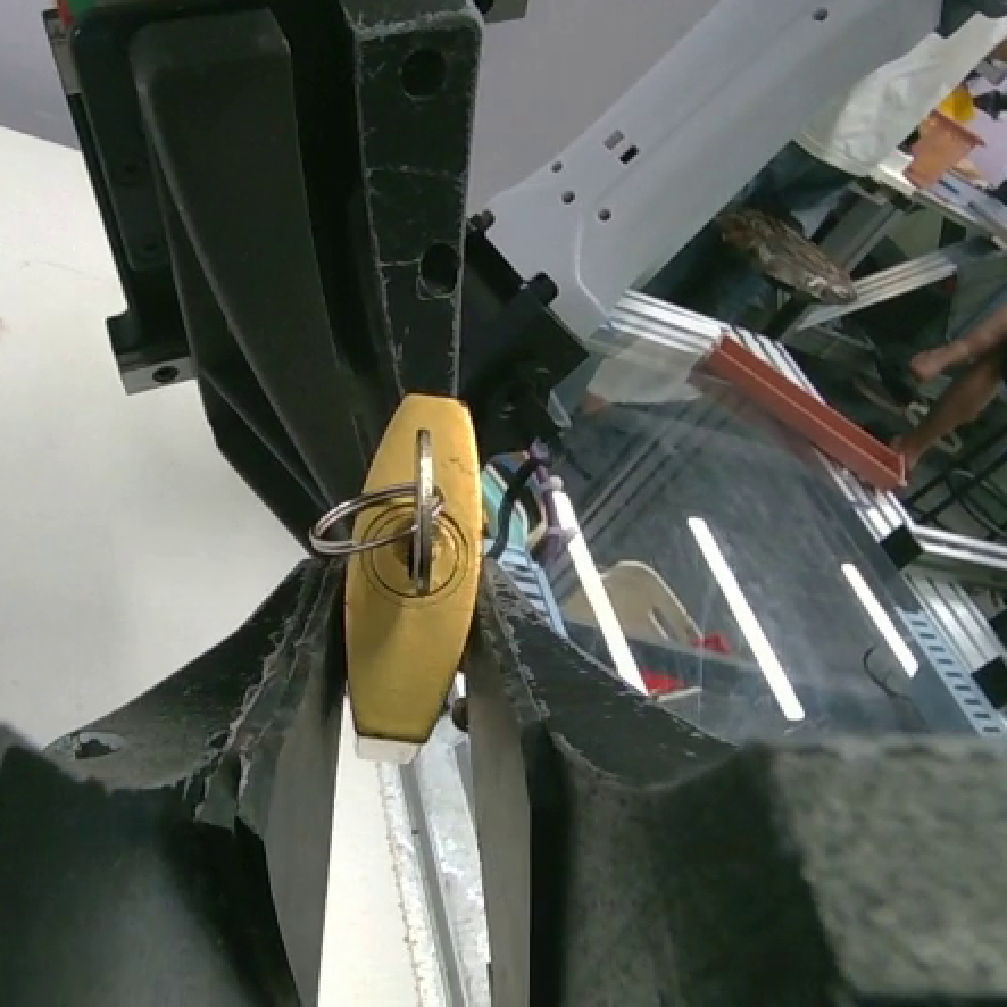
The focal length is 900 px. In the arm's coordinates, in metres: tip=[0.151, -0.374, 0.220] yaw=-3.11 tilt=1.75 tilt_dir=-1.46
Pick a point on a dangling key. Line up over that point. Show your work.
Dangling key: at (414, 585)
Where the gripper would land: (128, 1003)
Offset right in the picture ≈ -0.008 m (measured in the arm's xy plane; from this camera angle, the point appears right of the landing spot)
Offset up in the picture ≈ -0.023 m (measured in the arm's xy plane; from this camera angle, the point appears above the landing spot)
Picture right, in the arm's axes = (cos(yaw), sin(yaw)) = (cos(-3.11), sin(-3.11)) = (-1.000, -0.032)
Picture up, in the arm's axes = (-sin(yaw), cos(yaw)) = (0.032, -1.000)
Move = offset right · picture right + offset up · picture up = -0.008 · (-1.000, -0.032) + (-0.023) · (0.032, -1.000) = (0.007, 0.023) m
Goal = tip + move = (0.151, -0.374) + (0.007, 0.023) = (0.158, -0.351) m
Length of the move = √(0.007² + 0.023²) = 0.024 m
Lined up before moving (within 0.02 m)? 0.024 ≥ 0.02, so no
